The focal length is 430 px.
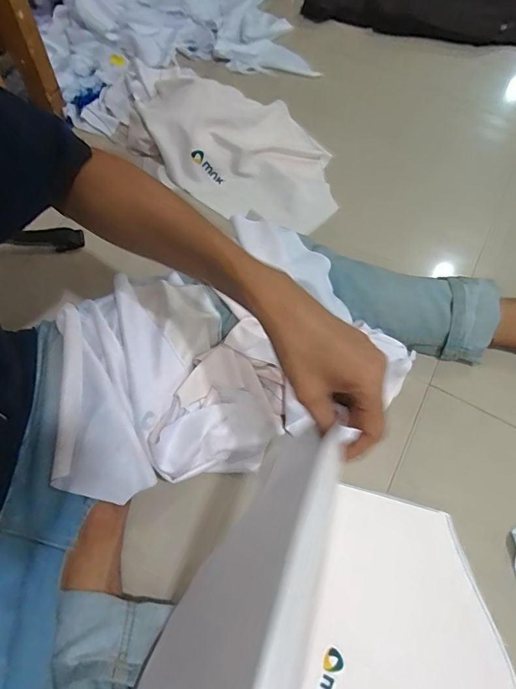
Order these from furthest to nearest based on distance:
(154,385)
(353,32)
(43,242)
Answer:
(353,32), (43,242), (154,385)

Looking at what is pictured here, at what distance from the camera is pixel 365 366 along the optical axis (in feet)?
0.978

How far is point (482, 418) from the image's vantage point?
0.580m

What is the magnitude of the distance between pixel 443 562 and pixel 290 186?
1.900ft

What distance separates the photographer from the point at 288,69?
846 millimetres

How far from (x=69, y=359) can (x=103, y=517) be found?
171mm

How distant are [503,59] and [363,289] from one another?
781 millimetres

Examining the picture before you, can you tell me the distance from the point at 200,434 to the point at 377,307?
0.289 m

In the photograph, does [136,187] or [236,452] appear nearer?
[136,187]

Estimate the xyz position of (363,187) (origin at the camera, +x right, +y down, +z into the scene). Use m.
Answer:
(0.295, -0.438, 1.217)

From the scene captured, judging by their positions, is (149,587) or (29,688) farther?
(149,587)

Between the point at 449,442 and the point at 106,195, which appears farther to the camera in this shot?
the point at 449,442

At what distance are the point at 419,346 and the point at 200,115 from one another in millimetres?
491

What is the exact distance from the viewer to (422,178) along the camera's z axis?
3.701 feet

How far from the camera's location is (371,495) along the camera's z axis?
0.519 metres

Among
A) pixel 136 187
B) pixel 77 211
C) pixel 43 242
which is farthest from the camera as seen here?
pixel 43 242

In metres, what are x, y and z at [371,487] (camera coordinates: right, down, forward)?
(0.140, 0.176, 0.537)

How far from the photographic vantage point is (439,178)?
3.638ft

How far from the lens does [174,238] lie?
34.8 centimetres

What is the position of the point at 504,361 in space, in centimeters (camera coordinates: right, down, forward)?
(35.6, 2.5, 62.8)

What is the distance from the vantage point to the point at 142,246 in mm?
377

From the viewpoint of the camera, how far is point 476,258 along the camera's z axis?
1.234 meters

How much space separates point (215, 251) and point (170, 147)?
44.2 centimetres
